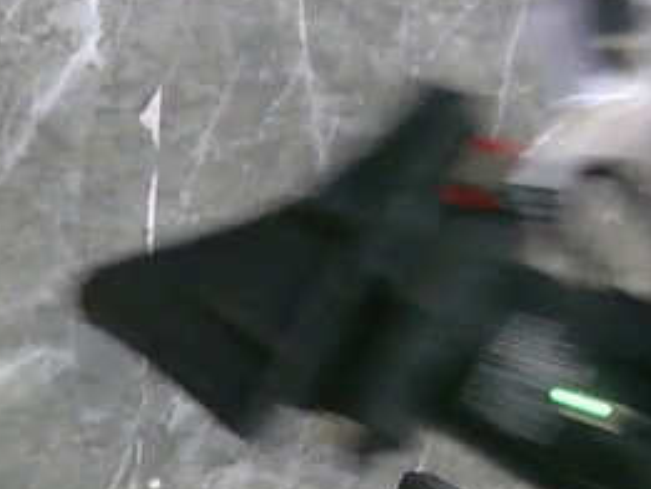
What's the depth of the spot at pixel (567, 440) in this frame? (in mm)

266 mm, roughly.

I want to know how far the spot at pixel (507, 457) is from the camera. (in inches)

Depth: 10.9 in.

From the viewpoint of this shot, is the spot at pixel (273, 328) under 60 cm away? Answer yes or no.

yes

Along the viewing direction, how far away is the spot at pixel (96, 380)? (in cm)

The camera is 40.6 cm from the spot at pixel (96, 380).

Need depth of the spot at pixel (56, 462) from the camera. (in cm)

Looks like 39.0 cm.

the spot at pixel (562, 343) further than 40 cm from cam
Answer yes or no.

no

